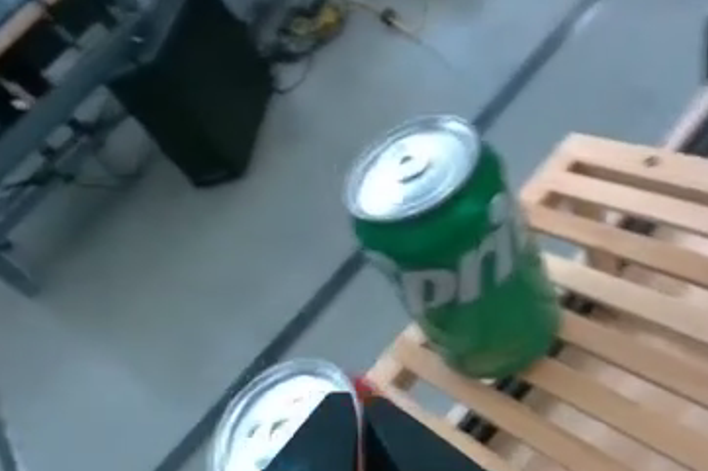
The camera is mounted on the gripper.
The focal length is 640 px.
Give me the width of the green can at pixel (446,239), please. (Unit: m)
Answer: Looks like 0.057 m.
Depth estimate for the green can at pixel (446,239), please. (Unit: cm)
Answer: Its depth is about 23.5 cm.
